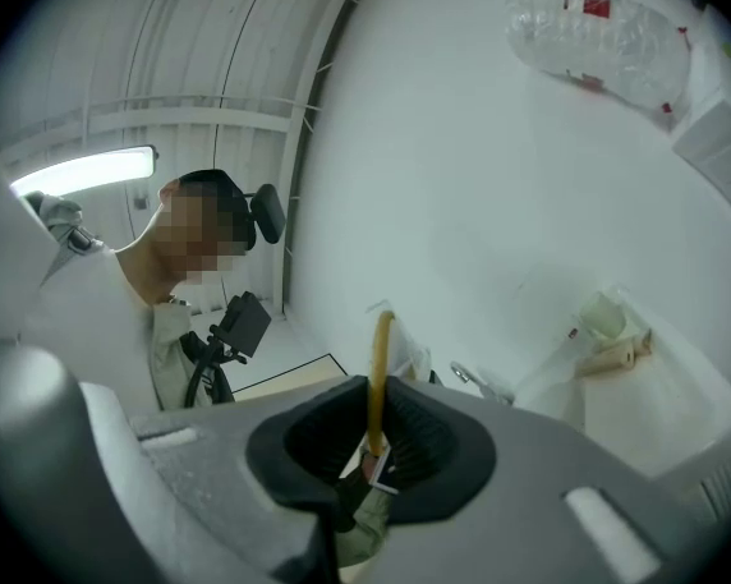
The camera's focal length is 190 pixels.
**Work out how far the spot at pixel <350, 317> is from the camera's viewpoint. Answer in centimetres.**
about 121.6 centimetres

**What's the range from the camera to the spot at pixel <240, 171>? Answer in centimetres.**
about 118.4 centimetres

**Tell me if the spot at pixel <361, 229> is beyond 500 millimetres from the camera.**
yes

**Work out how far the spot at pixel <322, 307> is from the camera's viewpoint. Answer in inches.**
about 59.3 inches

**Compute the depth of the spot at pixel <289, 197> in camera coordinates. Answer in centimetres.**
about 143.2 centimetres

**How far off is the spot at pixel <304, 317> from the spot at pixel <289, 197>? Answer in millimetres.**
about 1110 millimetres

